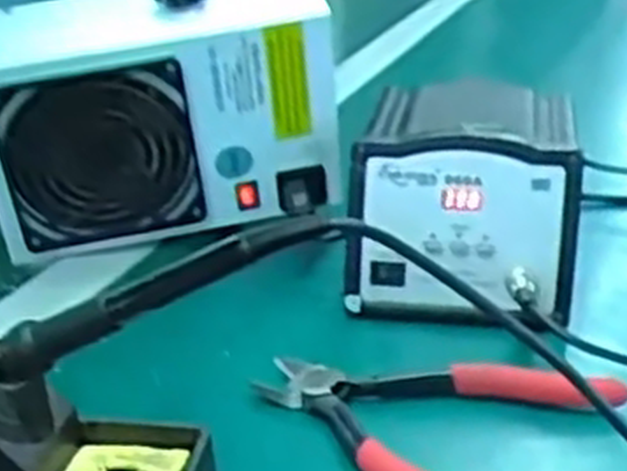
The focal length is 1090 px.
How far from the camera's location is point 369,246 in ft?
2.073

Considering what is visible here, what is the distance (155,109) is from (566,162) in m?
0.253

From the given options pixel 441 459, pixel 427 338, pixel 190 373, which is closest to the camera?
pixel 441 459

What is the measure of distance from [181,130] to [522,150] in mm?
217

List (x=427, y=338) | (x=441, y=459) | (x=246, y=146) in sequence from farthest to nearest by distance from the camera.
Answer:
(x=246, y=146)
(x=427, y=338)
(x=441, y=459)

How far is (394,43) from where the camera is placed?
1.353 meters

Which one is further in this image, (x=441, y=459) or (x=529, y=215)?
(x=529, y=215)

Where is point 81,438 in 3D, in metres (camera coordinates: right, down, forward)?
(-0.107, 0.093, 0.500)

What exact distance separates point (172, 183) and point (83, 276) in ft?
0.282

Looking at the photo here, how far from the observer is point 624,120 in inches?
74.77

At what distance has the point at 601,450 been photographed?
51.9 centimetres

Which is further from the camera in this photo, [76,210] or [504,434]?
[76,210]

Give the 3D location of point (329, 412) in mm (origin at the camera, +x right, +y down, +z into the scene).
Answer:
(8, 88, 540)

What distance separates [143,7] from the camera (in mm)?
695

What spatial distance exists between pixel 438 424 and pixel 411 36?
2.984 ft

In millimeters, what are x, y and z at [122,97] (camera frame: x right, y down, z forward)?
(-118, -85, 676)

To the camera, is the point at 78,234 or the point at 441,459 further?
the point at 78,234

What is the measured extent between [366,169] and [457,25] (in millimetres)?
934

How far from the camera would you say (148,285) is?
0.427 m

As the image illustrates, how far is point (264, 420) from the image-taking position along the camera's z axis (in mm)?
549

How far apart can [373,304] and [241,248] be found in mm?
243

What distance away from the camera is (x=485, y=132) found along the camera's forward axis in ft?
2.049

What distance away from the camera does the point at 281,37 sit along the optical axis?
2.308 ft
